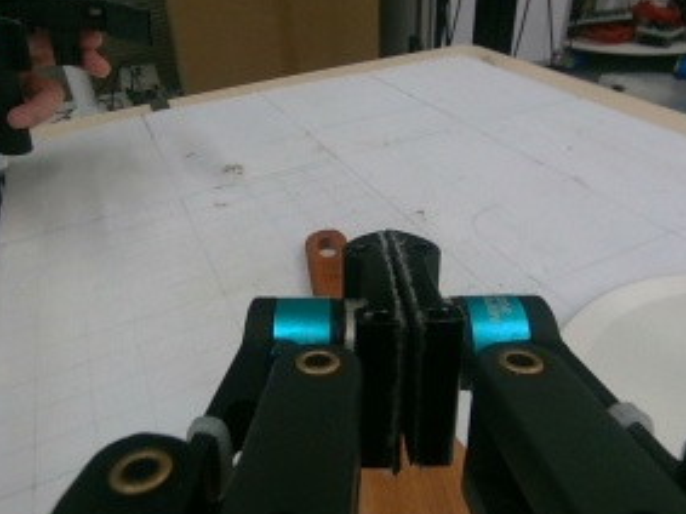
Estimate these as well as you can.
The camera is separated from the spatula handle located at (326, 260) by 0.287 metres.
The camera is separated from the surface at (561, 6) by 2.286 metres.
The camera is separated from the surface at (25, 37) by 0.267 metres.
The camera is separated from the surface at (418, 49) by 2.091 metres.
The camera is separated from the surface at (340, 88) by 0.570 metres.
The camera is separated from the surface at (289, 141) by 0.455 metres.
